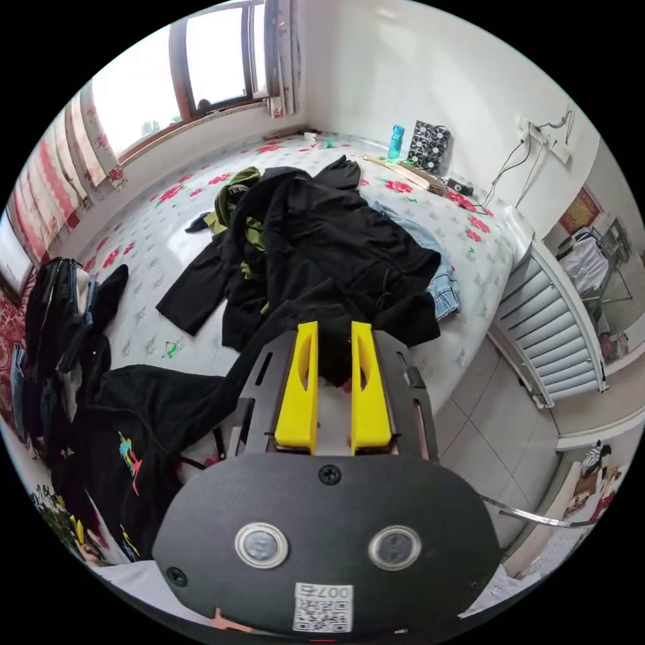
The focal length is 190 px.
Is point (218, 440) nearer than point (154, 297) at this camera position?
Yes

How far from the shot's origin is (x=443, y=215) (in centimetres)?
67.0

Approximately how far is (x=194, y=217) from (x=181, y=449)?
3.109 ft

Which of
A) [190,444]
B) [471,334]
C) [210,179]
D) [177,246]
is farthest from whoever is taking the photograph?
[210,179]

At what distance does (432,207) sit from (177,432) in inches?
48.48

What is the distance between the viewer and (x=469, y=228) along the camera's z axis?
64.2cm

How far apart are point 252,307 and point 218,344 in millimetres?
134

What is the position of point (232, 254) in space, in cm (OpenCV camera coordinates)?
(-25.7, -21.1, 47.7)

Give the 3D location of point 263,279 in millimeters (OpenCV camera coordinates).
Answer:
(-148, -123, 449)

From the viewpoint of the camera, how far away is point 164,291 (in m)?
0.509

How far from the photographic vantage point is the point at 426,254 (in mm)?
459

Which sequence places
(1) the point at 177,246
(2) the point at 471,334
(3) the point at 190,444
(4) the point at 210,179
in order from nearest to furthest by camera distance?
(3) the point at 190,444, (2) the point at 471,334, (1) the point at 177,246, (4) the point at 210,179

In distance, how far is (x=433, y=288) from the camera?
428mm

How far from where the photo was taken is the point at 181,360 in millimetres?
416

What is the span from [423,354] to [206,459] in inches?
22.04

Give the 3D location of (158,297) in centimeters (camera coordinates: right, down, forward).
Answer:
(-56.9, -11.0, 50.0)

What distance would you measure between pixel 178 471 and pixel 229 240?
25.35 inches

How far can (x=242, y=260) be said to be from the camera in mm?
469

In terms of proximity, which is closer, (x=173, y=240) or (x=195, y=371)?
(x=195, y=371)

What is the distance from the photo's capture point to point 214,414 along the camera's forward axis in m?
0.321

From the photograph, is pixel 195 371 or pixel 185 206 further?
pixel 185 206

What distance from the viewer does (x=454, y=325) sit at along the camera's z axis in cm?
44.1

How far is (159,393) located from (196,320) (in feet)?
0.731
